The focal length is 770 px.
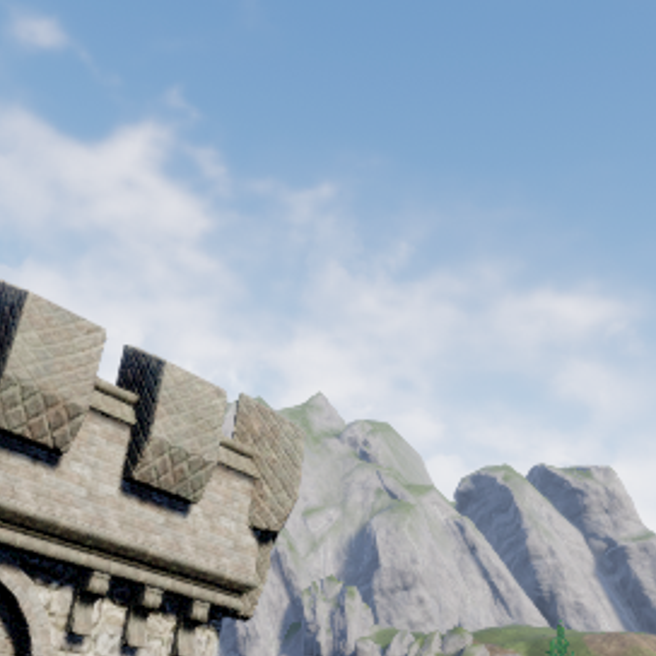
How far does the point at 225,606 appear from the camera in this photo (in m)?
12.2

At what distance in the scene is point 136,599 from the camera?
439 inches

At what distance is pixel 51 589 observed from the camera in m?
10.2

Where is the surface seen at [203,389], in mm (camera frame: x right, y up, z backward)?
(-2009, -971, -11884)

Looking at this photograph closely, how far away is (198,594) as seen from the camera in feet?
38.7

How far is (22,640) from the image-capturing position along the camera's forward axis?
988 cm

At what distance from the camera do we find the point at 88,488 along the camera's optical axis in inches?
411

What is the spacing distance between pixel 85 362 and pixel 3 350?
117 centimetres

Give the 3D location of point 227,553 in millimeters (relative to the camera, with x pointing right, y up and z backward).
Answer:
(-1694, -3608, -12354)

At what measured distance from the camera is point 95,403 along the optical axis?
35.0 ft

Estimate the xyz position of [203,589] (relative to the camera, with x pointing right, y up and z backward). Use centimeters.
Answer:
(-201, -407, -1196)

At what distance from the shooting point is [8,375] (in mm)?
9179

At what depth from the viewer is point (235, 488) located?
12.8 m
